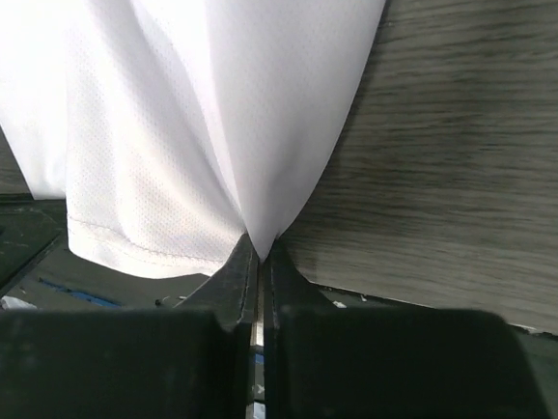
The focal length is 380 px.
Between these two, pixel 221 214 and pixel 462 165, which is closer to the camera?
pixel 462 165

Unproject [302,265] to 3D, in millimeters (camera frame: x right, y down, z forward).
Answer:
(9, 22, 149)

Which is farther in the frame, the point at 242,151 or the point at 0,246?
the point at 0,246

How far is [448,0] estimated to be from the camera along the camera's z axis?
82mm

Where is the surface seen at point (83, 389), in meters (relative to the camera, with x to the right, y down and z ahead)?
(-0.016, 0.014, 0.030)

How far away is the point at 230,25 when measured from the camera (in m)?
0.097

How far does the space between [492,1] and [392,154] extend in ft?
0.138

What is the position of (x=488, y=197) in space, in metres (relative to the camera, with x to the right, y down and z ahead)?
(0.056, -0.003, 0.101)

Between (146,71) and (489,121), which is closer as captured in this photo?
(489,121)

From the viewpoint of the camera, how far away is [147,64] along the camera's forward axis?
120mm

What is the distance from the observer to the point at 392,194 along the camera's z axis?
114mm

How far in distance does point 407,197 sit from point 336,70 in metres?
0.042

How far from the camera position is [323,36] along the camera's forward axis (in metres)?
0.093

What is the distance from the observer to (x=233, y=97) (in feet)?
0.349

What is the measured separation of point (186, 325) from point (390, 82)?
8.5 centimetres

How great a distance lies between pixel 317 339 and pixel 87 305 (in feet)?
0.931

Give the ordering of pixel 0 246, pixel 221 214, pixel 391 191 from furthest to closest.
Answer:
pixel 0 246 > pixel 221 214 > pixel 391 191

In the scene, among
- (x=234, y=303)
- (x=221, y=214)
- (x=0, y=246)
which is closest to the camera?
(x=234, y=303)

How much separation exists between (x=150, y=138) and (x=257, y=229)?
0.048 meters

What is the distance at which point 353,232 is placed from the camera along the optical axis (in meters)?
0.128

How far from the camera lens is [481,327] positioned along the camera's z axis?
0.034 m

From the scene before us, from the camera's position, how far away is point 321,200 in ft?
0.419

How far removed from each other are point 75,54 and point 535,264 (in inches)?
6.26
